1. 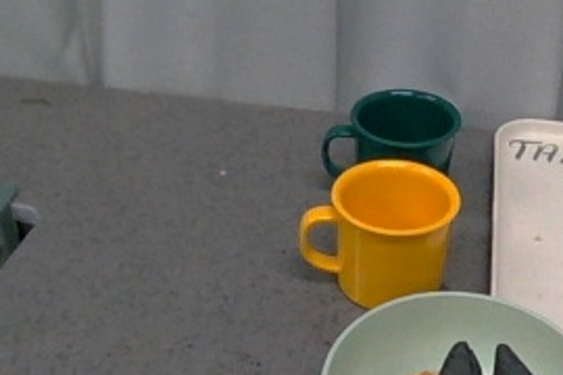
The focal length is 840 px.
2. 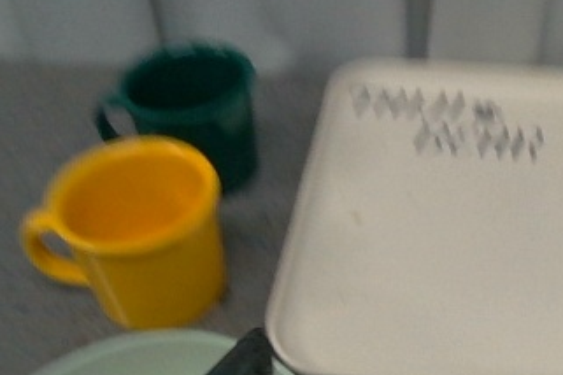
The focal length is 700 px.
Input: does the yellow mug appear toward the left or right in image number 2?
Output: left
